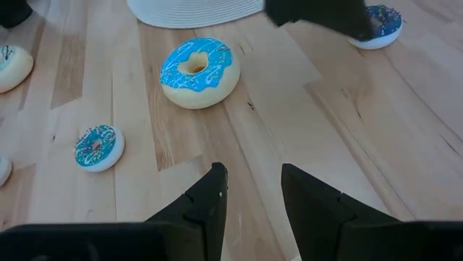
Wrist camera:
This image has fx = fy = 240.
- Tap the blue-iced donut at (385, 17) on its right side, camera view. Does the blue-iced donut at (385, 17) end up closer or farther, relative to the blue iced donut at (197, 59)?
- closer
- To widen the gap between the blue iced donut at (197, 59) and the blue-iced donut at (385, 17), which way in the picture should the blue iced donut at (197, 59) be slid, left or right?
- left
